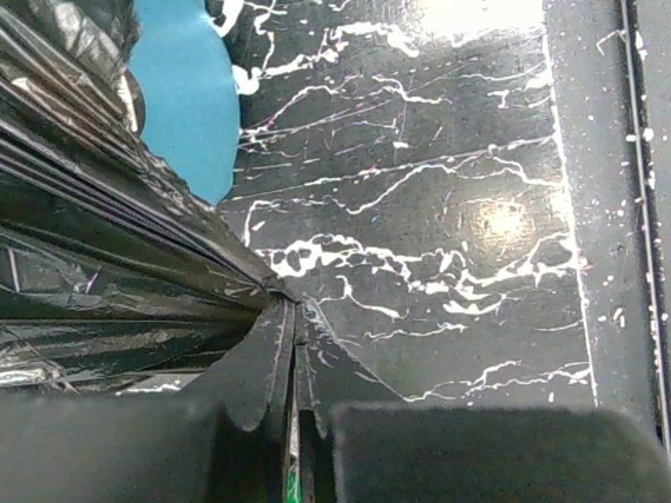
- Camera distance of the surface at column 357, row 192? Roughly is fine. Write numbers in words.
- Three hundred fifty-eight millimetres.
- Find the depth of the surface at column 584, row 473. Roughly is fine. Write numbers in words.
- Thirty-three millimetres.
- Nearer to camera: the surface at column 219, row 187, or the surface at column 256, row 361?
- The surface at column 256, row 361.
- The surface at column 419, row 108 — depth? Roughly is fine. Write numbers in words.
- Three hundred thirty millimetres.
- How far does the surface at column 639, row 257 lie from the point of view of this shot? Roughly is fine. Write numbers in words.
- Three hundred thirty-five millimetres.
